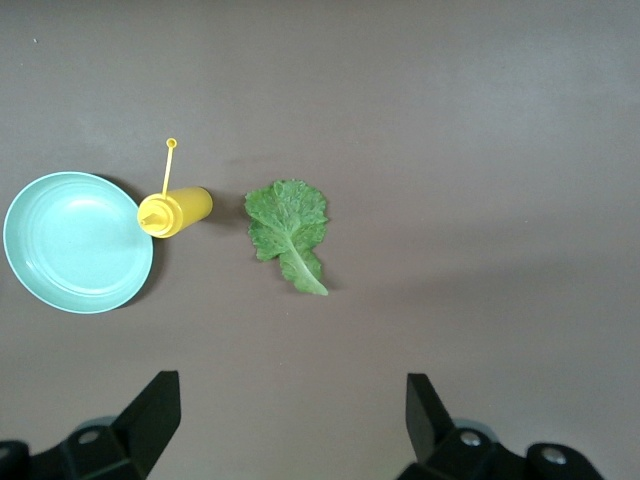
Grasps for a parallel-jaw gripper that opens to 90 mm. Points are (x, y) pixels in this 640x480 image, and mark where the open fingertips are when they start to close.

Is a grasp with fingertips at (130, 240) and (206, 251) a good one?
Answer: No

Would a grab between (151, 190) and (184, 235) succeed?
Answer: Yes

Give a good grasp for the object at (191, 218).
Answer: [[149, 179], [187, 245]]

